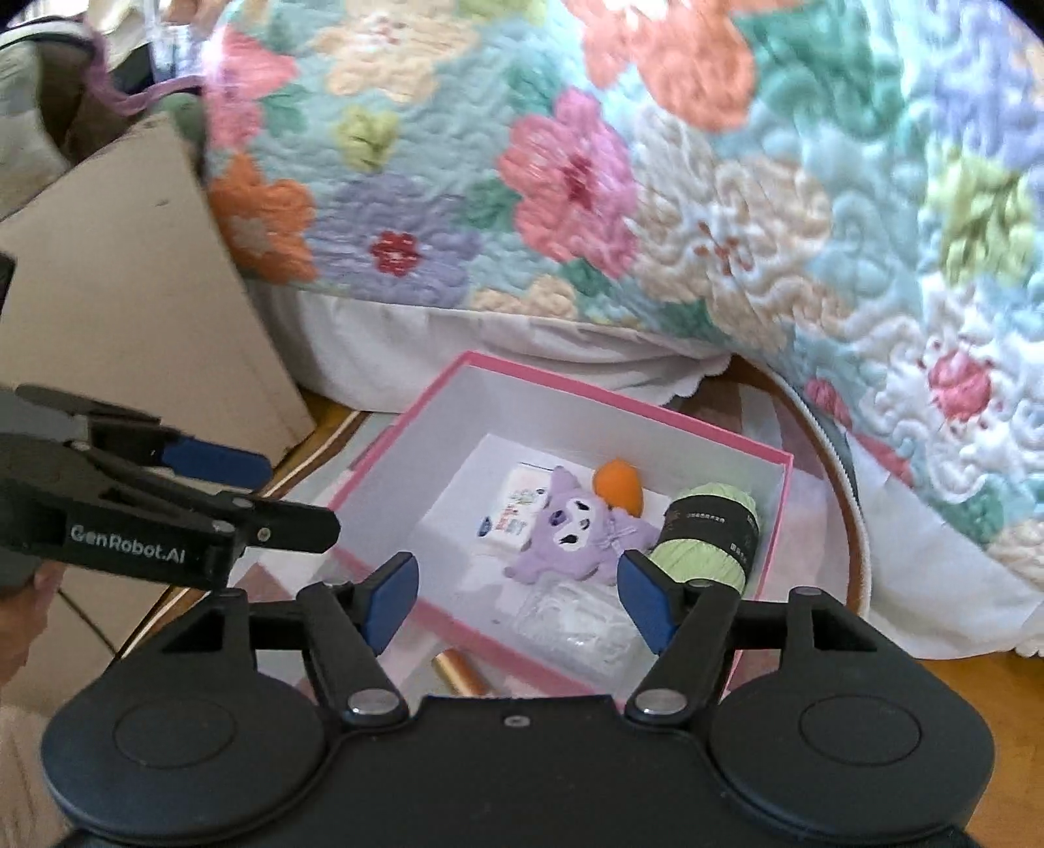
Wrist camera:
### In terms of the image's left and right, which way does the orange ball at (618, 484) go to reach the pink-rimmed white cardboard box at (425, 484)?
left

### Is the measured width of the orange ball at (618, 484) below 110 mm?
Yes.

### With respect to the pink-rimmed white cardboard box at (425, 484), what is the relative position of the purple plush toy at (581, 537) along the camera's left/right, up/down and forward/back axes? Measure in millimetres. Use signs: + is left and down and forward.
-128, 36, -58

